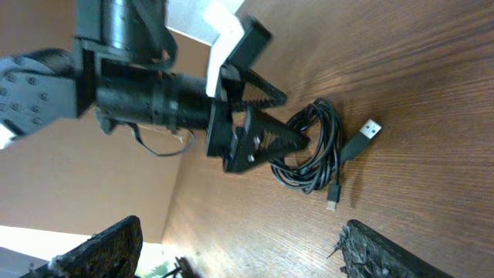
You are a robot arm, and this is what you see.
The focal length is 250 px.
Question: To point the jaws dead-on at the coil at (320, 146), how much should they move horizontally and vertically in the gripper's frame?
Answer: right 7.7 cm, then down 4.4 cm

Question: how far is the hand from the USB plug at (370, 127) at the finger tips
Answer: 17.0 cm

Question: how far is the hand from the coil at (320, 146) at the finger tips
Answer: 18.3 cm

